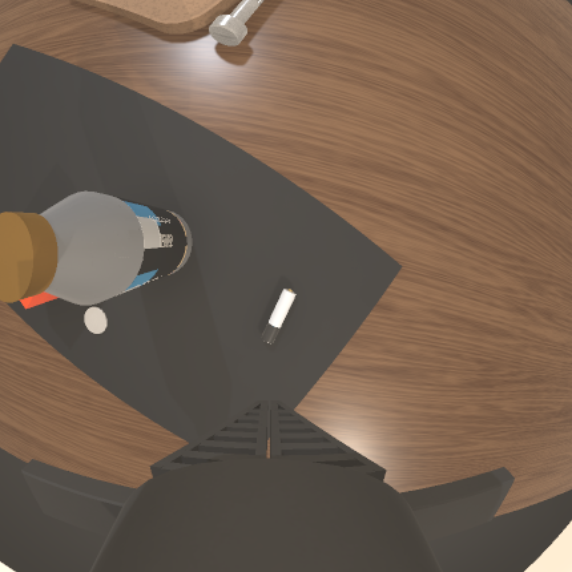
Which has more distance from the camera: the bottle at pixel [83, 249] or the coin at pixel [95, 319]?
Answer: I'd go with the coin.
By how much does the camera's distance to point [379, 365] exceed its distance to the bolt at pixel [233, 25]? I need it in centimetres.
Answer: Depth difference is 7.9 centimeters.
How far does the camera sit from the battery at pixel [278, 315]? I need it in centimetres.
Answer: That's 22.8 centimeters.
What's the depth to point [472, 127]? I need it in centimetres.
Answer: It's 22.3 centimeters away.
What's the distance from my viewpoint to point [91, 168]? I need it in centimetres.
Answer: 20.9 centimeters.
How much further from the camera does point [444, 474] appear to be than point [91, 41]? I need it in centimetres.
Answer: By about 9.9 centimeters.
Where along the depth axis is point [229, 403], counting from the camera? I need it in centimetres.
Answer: The camera is 24.8 centimeters from point [229, 403].
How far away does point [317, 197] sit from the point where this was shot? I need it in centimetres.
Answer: About 22.7 centimeters from the camera.
